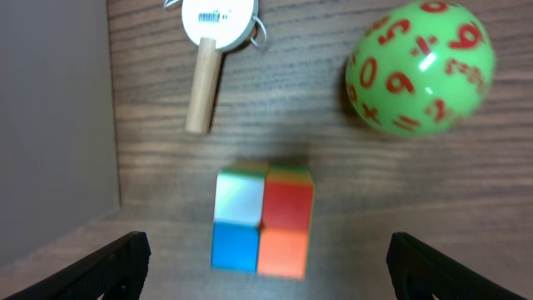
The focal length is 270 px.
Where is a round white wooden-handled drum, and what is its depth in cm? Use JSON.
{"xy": [219, 20], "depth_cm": 16.2}
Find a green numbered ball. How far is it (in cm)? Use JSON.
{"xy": [422, 58], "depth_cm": 10.8}
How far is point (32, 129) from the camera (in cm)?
12.5
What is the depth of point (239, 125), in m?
0.18
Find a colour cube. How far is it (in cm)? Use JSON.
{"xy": [263, 197], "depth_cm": 13.4}
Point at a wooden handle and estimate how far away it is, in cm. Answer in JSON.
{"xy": [210, 57], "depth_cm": 16.5}
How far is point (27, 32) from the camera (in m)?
0.12
